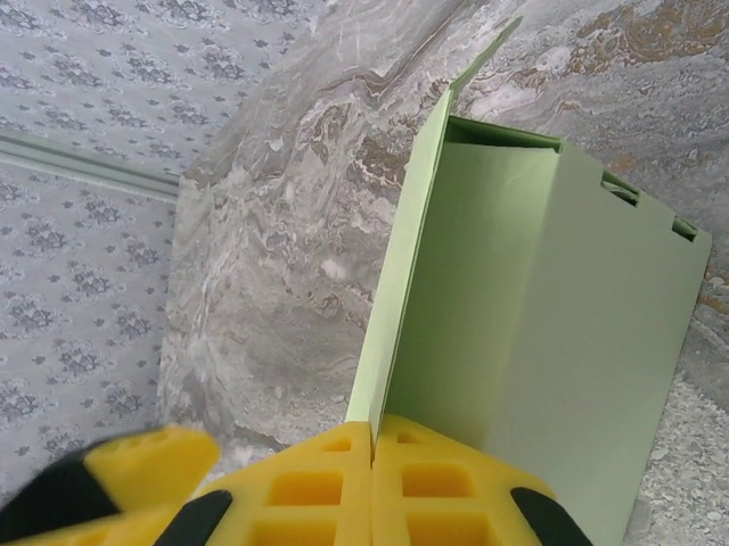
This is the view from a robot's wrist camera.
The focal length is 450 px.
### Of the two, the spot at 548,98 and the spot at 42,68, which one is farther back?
the spot at 42,68

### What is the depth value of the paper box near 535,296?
~89 mm

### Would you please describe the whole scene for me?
Yellow gripper fingers are at the bottom of the view, with the edge of a pale green box's open flap at their tips. The box rests on a grey and brown surface with a swirling, marble-like pattern. Behind it is pale wallpaper with a grey floral print, crossed by a light strip.

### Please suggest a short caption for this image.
Gripper at an open box flap

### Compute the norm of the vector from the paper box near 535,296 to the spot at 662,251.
~57 mm

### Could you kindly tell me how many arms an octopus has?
An octopus has eight arms.

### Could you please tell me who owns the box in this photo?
The photo can't show that.

